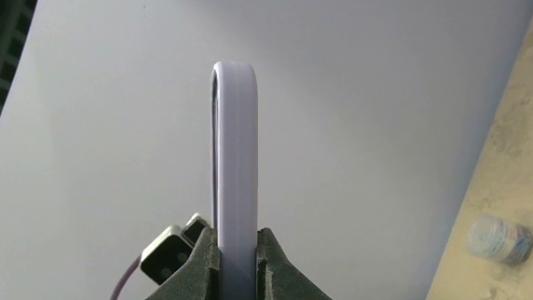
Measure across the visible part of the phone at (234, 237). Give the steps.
Actual span ≈ 1.1 cm
Edge pixels: (217, 237), (256, 237)
Apparent span = 256 − 217 = 39 px
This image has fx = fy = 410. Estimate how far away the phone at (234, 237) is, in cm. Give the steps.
Distance = focal length × actual span / apparent span = 410 × 1.1 / 39 = 11.6 cm
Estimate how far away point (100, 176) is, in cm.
81.1
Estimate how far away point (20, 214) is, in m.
0.829
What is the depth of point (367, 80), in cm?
76.2
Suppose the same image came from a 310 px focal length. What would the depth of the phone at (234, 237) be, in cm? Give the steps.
Distance = focal length × actual span / apparent span = 310 × 1.1 / 39 = 8.7 cm
